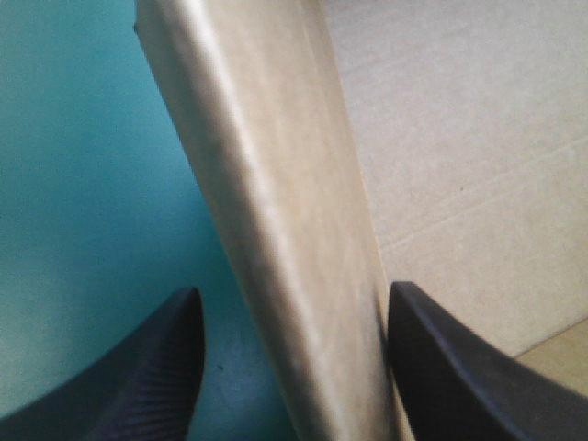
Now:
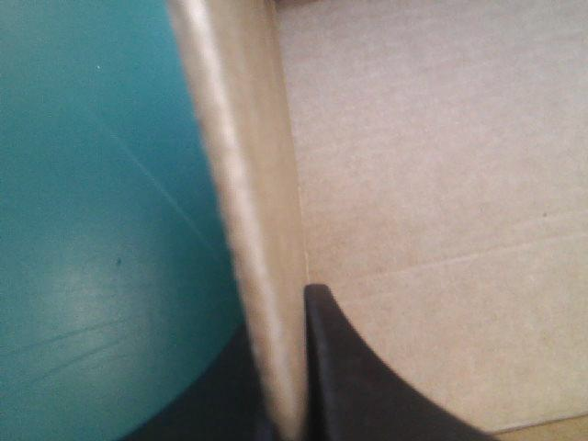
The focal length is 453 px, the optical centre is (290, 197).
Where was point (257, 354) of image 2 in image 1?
on the gripper
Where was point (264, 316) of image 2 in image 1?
moved
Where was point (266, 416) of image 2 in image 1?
on the gripper
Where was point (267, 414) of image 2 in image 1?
on the gripper
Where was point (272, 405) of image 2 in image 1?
on the gripper
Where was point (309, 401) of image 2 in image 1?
on the gripper
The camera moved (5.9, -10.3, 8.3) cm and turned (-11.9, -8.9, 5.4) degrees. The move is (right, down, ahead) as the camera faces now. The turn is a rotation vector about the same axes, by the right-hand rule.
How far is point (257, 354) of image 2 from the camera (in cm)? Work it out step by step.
Match in image 1: it moves with the camera, so can't triangulate
Depth by eye ≈ 8.3 cm
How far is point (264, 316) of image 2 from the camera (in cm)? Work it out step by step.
Match in image 1: it moved, so can't triangulate
Depth by eye ≈ 8.6 cm
